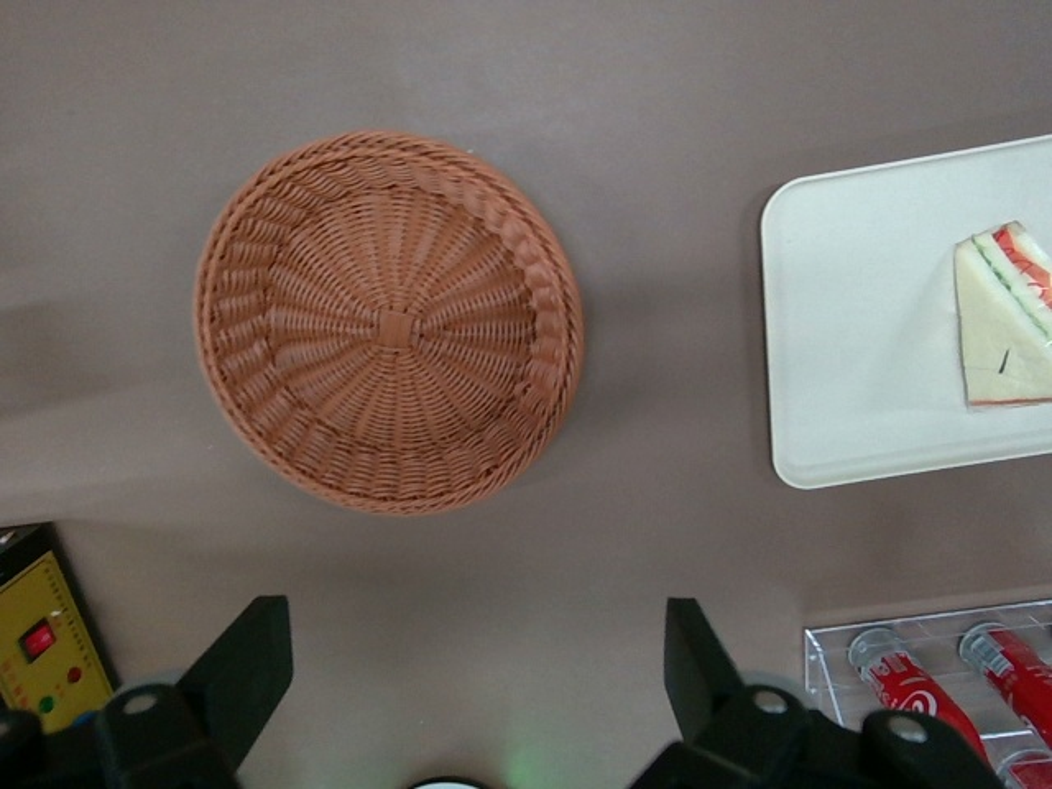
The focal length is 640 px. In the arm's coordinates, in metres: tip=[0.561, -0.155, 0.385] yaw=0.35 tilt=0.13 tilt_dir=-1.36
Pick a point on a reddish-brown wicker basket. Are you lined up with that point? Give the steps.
Reddish-brown wicker basket: pixel (388, 303)
Spot straight below the gripper: (520, 335)
Gap right in the image ~ -0.105 m
Gap up in the image ~ 0.027 m
Image right, in the arm's axes = (cos(yaw), sin(yaw)) = (cos(0.35), sin(0.35)) = (0.939, 0.343)
Image up, in the arm's axes = (-sin(yaw), cos(yaw)) = (-0.343, 0.939)
Move = gap right * image right + gap up * image up = -0.105 * (0.939, 0.343) + 0.027 * (-0.343, 0.939) = (-0.108, -0.011) m
Goal = tip + move = (0.561, -0.155) + (-0.108, -0.011) = (0.453, -0.166) m
Length of the move = sqrt((-0.108)**2 + (-0.011)**2) = 0.109 m
Lined up (within 0.02 m)? 0.109 >= 0.02, so no
